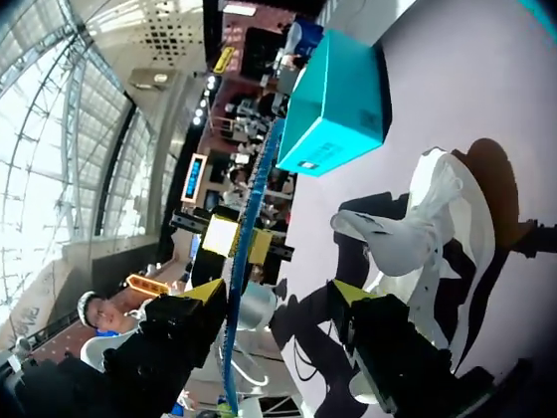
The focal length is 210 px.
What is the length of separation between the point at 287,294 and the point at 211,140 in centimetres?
634.5

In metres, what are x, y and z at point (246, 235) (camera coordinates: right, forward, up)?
(-0.014, 0.090, -0.011)

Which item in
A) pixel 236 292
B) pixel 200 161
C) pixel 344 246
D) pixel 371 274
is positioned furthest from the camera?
pixel 200 161

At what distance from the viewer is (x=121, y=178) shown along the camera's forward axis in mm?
4878

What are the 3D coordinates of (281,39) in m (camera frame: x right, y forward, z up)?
(0.102, 4.391, 4.667)

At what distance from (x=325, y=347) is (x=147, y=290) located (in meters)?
5.090

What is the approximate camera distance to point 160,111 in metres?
5.257

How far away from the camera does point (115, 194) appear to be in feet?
15.503

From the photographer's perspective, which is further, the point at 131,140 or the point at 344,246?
the point at 131,140

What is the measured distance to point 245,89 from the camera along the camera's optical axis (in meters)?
5.428

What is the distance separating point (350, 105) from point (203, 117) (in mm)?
6712

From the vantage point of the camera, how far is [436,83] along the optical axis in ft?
0.728

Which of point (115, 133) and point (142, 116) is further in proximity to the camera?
point (142, 116)

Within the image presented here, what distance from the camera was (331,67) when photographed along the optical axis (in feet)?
1.144

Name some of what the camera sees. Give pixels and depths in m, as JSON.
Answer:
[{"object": "insole", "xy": [248, 229], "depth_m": 0.090}, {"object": "shoe", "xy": [424, 229], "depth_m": 0.151}]

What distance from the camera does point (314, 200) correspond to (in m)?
0.684

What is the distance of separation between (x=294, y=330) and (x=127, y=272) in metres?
6.475

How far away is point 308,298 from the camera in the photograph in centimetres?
56.3
